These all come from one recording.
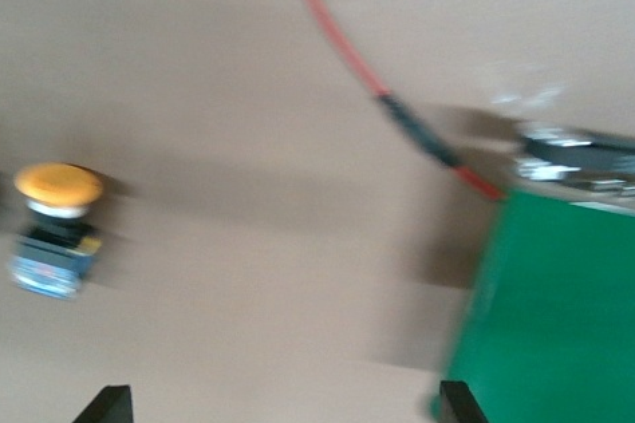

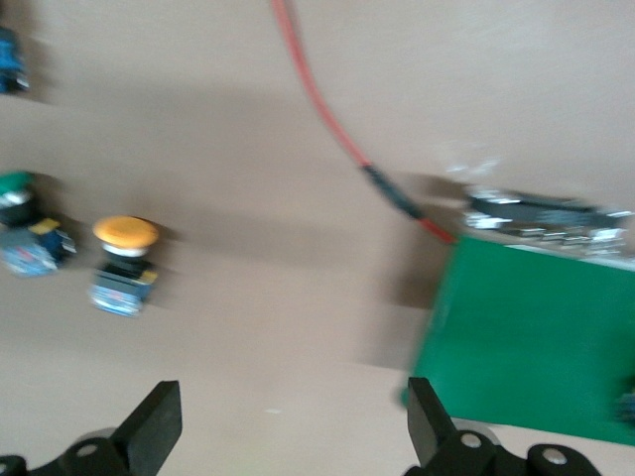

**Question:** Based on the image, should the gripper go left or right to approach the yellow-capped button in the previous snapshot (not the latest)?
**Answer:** Left.

